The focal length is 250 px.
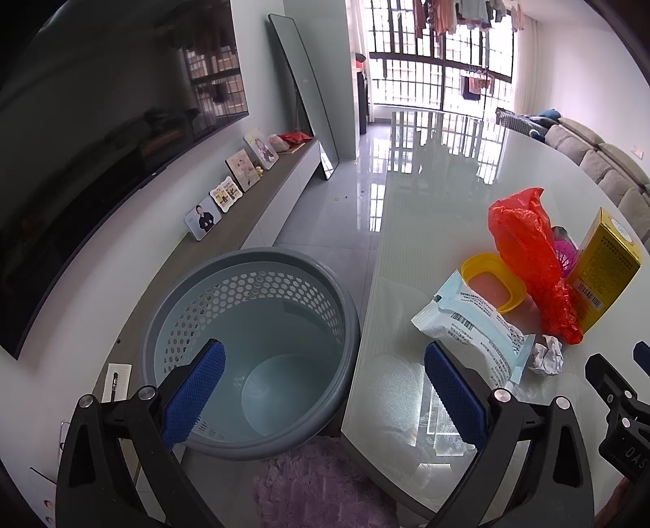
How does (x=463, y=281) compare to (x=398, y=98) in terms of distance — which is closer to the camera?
(x=463, y=281)

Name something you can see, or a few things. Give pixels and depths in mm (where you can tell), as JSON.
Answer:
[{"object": "yellow lid", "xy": [492, 284], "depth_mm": 220}, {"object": "grey perforated bin", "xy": [252, 349], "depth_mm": 423}, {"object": "red plastic bag", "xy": [532, 255], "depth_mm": 160}, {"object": "upright yellow box", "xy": [605, 267]}, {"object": "crumpled white paper ball", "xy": [548, 356]}, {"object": "purple fuzzy seat", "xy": [325, 487]}]

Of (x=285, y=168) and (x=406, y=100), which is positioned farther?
(x=406, y=100)

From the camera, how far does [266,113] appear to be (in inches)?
54.97

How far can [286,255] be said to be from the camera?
0.312 m

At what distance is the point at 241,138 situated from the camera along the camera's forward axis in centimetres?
119.2

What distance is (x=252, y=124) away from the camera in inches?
49.87

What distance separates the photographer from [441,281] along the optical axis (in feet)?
0.765

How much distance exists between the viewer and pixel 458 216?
306 mm

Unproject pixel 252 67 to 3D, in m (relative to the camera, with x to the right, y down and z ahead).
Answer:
(-0.441, -1.251, 1.096)

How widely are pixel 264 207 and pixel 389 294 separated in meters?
0.902

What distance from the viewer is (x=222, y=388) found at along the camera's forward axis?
377 mm

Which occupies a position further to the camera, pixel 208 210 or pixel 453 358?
pixel 208 210

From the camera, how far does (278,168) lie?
1.290m

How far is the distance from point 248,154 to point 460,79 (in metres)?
3.493

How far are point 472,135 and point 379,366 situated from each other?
0.763 m

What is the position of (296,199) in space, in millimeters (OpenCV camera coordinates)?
(-160, -409, 1371)

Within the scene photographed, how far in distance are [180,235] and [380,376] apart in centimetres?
99.3
